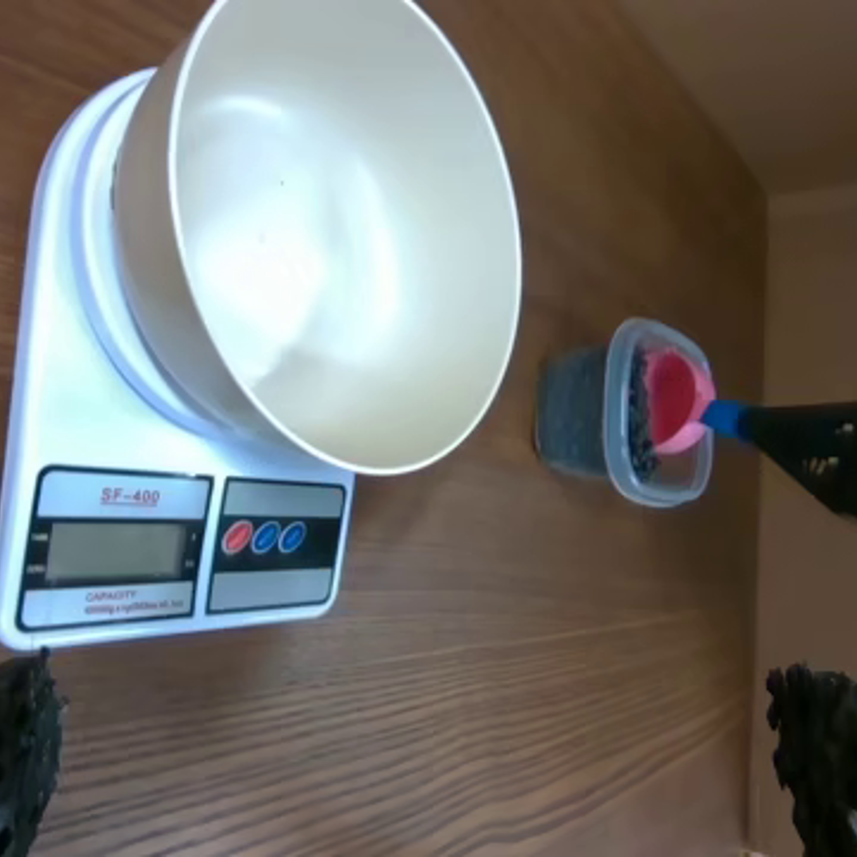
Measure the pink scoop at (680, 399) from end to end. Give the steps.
Real span ≈ 6.5 cm
Endpoints: (680, 355), (680, 451)
Span in the image = 451 - 355 = 96 px
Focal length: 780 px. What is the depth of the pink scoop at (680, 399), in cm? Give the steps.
Distance = focal length × real span / span in the image = 780 × 6.5 / 96 = 52.8 cm
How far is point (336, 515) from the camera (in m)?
0.35
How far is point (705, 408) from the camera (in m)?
0.52
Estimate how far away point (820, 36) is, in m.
0.66
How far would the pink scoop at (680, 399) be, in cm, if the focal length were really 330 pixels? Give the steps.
Distance = focal length × real span / span in the image = 330 × 6.5 / 96 = 22.3 cm
